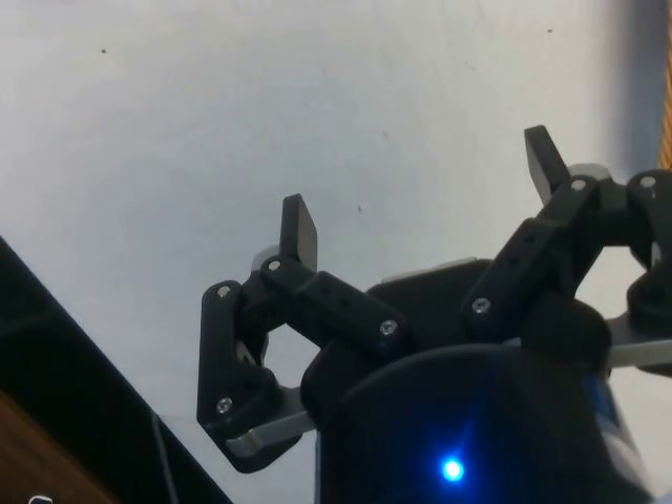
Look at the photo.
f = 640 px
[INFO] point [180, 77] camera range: 42.4 cm
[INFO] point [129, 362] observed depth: 64.3 cm
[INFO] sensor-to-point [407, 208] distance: 48.7 cm
